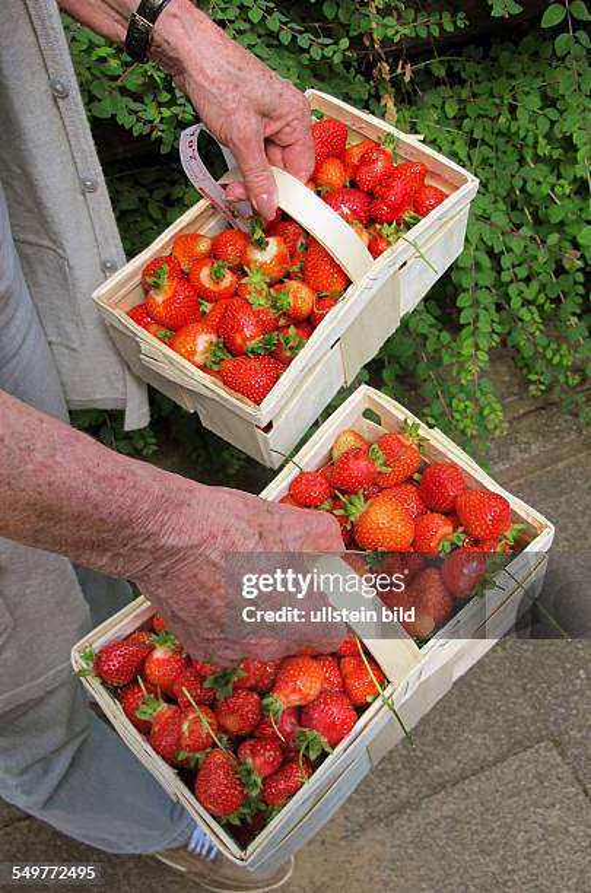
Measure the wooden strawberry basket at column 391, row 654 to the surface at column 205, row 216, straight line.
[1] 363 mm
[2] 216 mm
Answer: [1] 363 mm
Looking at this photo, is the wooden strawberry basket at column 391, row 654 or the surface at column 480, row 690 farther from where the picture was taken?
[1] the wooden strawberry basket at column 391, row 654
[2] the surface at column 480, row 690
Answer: [2] the surface at column 480, row 690
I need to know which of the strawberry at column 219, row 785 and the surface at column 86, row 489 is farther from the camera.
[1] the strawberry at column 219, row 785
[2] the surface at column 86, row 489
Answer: [1] the strawberry at column 219, row 785
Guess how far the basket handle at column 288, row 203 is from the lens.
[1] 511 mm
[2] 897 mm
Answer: [2] 897 mm
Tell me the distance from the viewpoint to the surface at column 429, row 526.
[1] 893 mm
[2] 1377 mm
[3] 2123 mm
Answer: [1] 893 mm
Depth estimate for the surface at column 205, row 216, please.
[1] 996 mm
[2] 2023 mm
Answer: [1] 996 mm
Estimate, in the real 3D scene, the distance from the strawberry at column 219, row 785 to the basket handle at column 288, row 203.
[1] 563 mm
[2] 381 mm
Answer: [2] 381 mm
